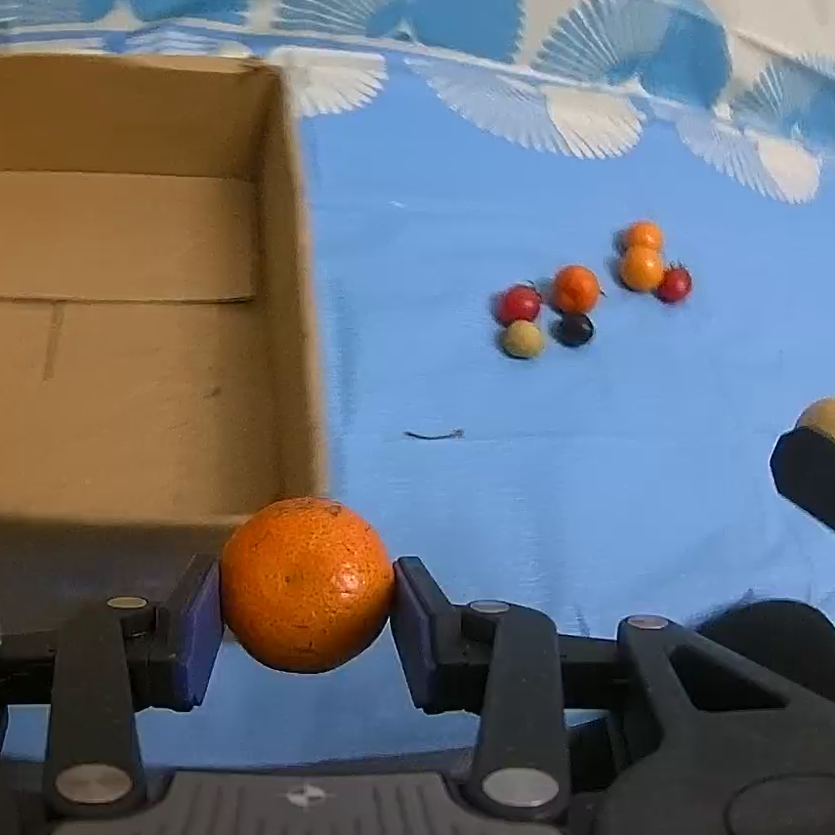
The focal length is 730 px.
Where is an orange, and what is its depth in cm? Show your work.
Position in the image: (306, 582)
Opposite edges: (304, 497), (310, 673)
Size in pixels = sqrt((310 - 304)**2 + (673 - 497)**2) = 176 px
Real size ~ 3.3 cm
Depth = focal length * real size / size in pixels = 730 * 3.3 / 176 = 13.7 cm
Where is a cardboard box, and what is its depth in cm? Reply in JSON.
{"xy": [40, 72], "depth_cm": 44.0}
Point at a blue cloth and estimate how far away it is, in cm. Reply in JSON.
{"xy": [626, 448], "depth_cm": 46.8}
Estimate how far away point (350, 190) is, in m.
0.579
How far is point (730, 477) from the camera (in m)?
0.463
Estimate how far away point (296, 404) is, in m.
0.332
